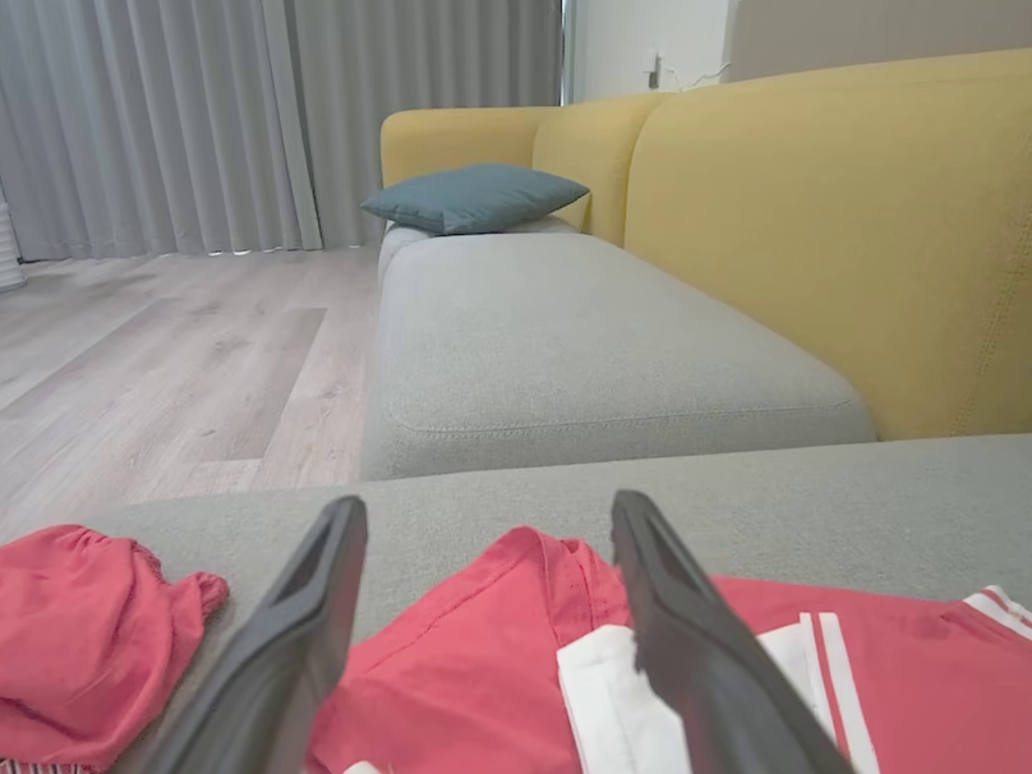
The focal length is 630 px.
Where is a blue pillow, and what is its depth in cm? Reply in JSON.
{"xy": [488, 197], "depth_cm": 165.0}
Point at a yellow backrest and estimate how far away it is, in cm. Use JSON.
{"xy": [976, 219], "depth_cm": 58.7}
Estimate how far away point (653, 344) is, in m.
0.740
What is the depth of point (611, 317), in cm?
83.7
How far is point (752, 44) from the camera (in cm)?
147.7
